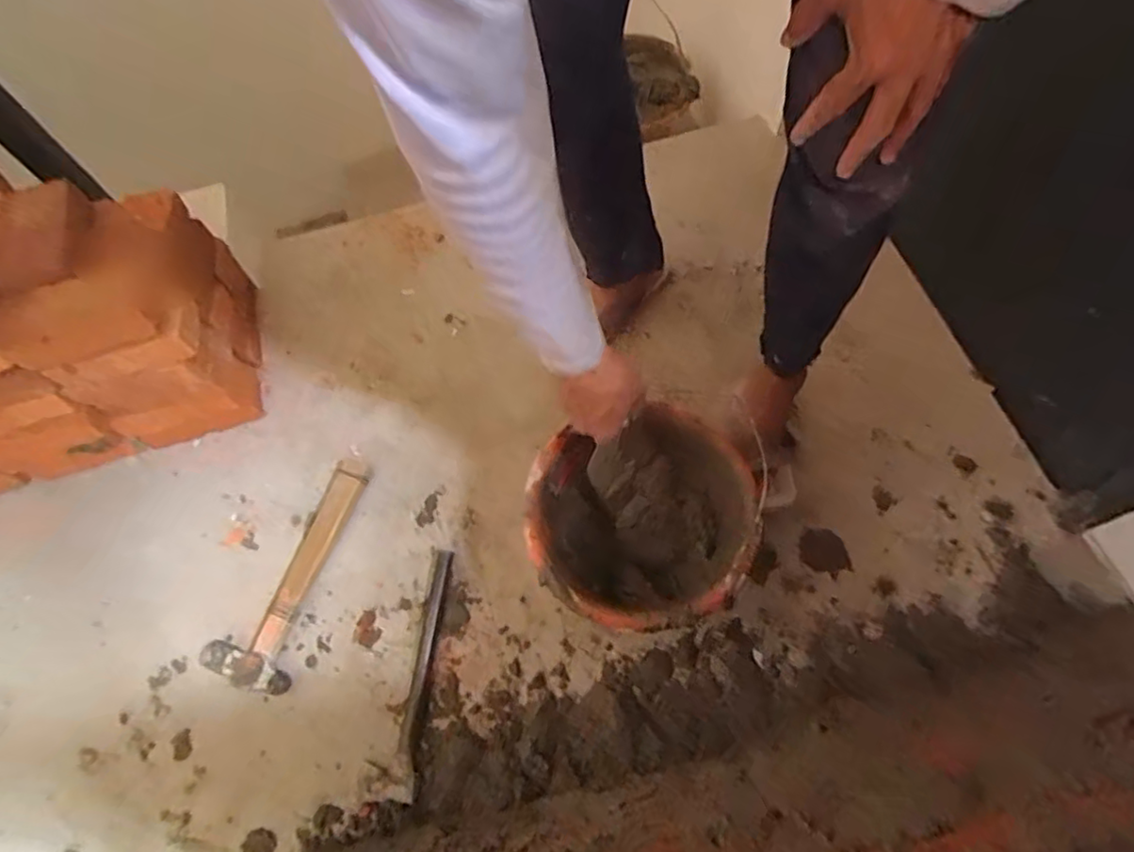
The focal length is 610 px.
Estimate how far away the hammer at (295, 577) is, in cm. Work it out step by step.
Edge pixels: (369, 467), (219, 674)
True size parallel to the image plane ≈ 31.8 cm
Size in the image = √((369 - 219)² + (674 - 467)²) = 256 px
Distance from the camera = focal length · true size / size in the image = 610 · 31.8 / 256 = 75.8 cm
